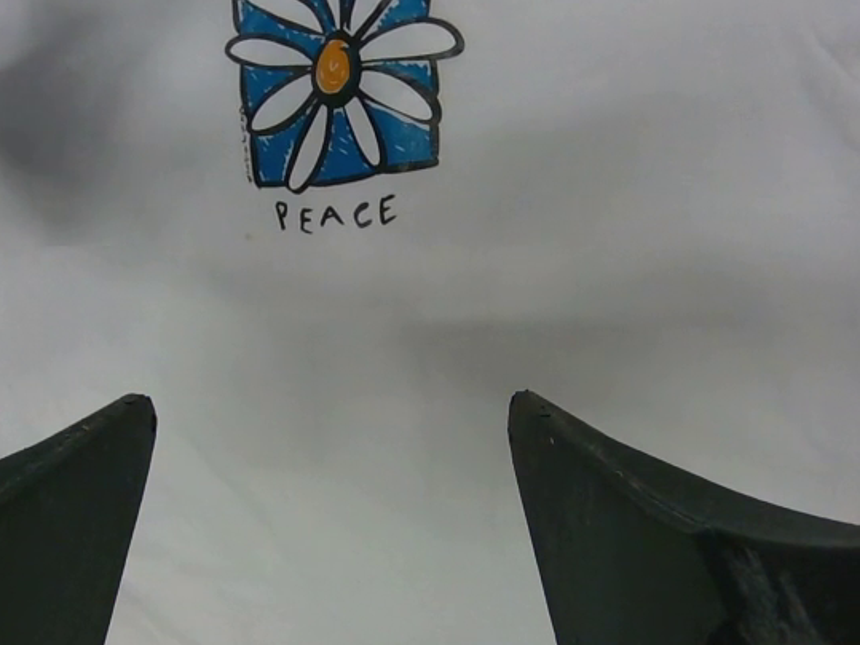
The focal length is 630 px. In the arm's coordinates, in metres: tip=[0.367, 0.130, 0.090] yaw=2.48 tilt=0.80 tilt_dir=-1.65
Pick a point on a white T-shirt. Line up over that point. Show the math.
White T-shirt: pixel (589, 142)
Going straight down, the gripper lands at: (439, 341)
Gap right in the picture ~ 0.043 m
Gap up in the picture ~ 0.063 m
Picture right, in the arm's axes = (cos(yaw), sin(yaw)) = (cos(2.48), sin(2.48)) = (-0.789, 0.614)
Picture up, in the arm's axes = (-sin(yaw), cos(yaw)) = (-0.614, -0.789)
Move = gap right * picture right + gap up * picture up = 0.043 * (-0.789, 0.614) + 0.063 * (-0.614, -0.789) = (-0.073, -0.023) m
Target = tip + move = (0.367, 0.130) + (-0.073, -0.023) = (0.294, 0.107) m
Length of the move = sqrt((-0.073)**2 + (-0.023)**2) = 0.077 m
Lined up before moving (within 0.02 m)? 0.077 >= 0.02, so no
